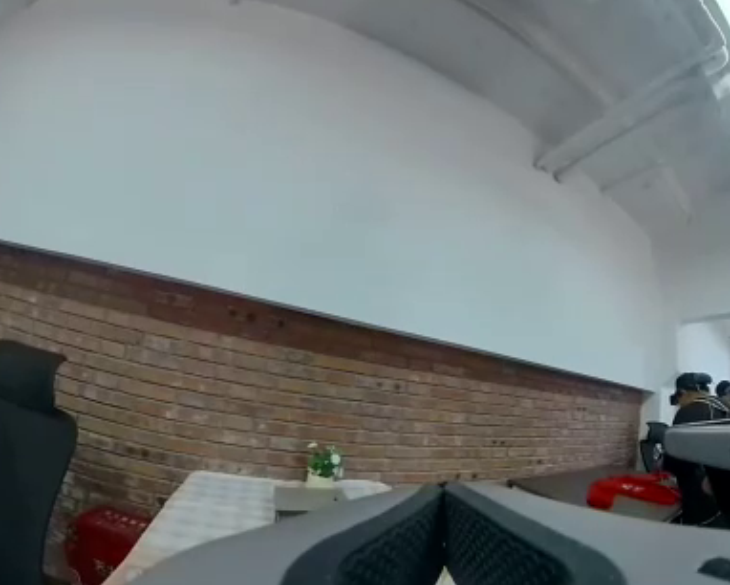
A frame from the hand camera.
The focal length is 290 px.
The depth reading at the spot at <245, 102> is 4 feet.
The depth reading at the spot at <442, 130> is 5 feet.
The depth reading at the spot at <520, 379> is 5 feet.
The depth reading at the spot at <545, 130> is 6 feet.
